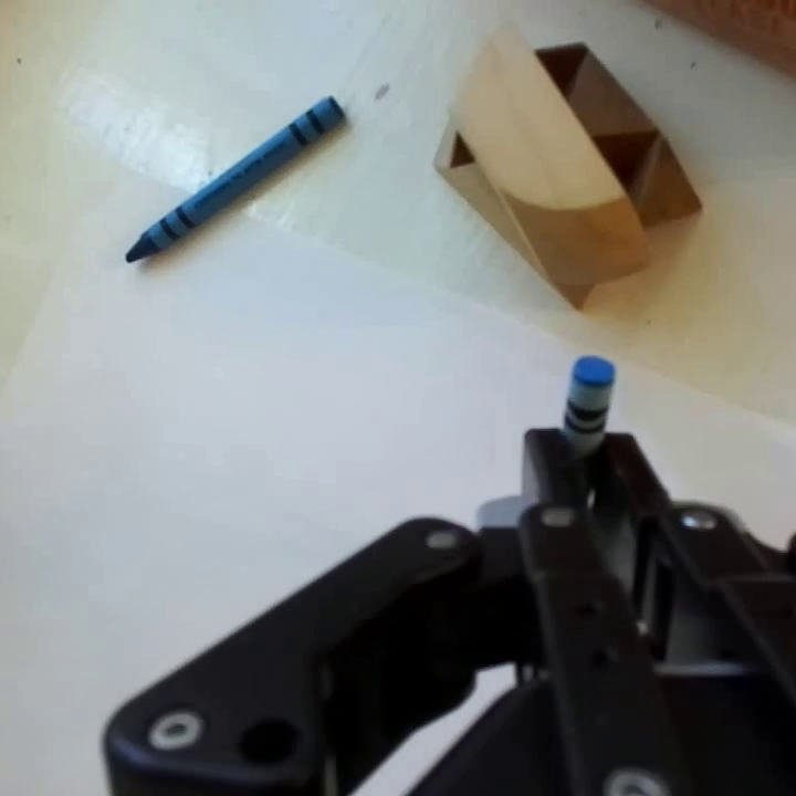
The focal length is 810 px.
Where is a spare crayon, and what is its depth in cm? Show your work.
Position in the image: (238, 181)
Opposite edges: (127, 261), (339, 106)
Span in pixels = √((339 − 127)² + (261 − 106)²) = 263 px
Physical span ≈ 8.6 cm
Distance = focal length × physical span ÷ span in pixels = 810 × 8.6 ÷ 263 = 26.5 cm
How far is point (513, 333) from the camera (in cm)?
22.6
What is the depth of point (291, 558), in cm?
23.7
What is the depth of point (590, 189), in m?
0.179
